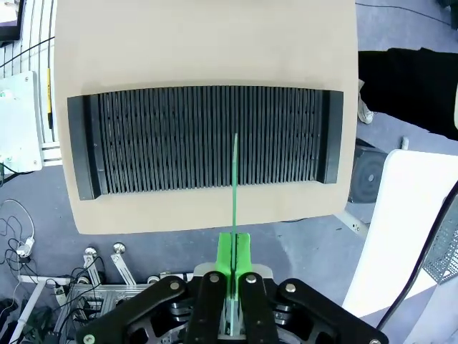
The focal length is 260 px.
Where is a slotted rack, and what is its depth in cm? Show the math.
Pixel: (158, 140)
Edges: (204, 86), (211, 187)
Apparent size = √((211 - 204)² + (187 - 86)²) = 101 px
Physical size ≈ 17.8 cm
Depth = focal length · physical size / apparent size = 260 · 17.8 / 101 = 45.8 cm
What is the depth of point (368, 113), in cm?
140.2
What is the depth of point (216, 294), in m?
0.100
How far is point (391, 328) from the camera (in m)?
2.456
